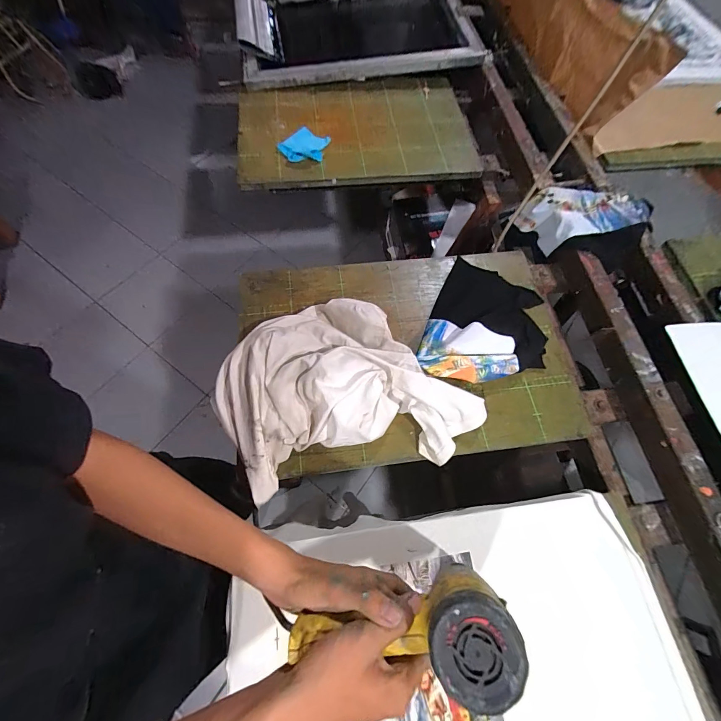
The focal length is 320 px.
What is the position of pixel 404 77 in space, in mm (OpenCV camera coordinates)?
(119, -769, 882)

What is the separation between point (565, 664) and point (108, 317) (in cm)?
204.5

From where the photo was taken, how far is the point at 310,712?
0.782ft

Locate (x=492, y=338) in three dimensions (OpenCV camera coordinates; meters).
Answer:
(0.231, -0.039, 0.565)

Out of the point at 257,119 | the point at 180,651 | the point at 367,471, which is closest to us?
the point at 180,651

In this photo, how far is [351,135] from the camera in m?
0.85

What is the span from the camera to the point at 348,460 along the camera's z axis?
512 millimetres

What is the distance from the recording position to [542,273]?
0.68m

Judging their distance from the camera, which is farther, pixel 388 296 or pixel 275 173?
pixel 275 173

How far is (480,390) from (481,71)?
2.913 feet

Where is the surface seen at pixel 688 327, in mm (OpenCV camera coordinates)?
(577, -59, 570)

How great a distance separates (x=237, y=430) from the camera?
46.6 centimetres

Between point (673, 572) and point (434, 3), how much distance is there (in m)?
1.46

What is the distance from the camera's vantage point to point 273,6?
3.340 ft

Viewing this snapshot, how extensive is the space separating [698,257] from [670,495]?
1.724 ft

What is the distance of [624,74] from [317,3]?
0.89 m

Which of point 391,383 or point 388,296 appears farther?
point 388,296

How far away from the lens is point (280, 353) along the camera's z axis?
48.3 centimetres

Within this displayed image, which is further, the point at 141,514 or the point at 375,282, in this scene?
the point at 375,282

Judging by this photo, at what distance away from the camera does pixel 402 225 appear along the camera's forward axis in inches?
49.14

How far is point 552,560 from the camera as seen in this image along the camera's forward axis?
19.55 inches

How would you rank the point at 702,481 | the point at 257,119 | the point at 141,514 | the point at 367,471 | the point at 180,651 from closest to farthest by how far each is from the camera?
the point at 141,514, the point at 180,651, the point at 702,481, the point at 257,119, the point at 367,471

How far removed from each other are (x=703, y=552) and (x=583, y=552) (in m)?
0.17
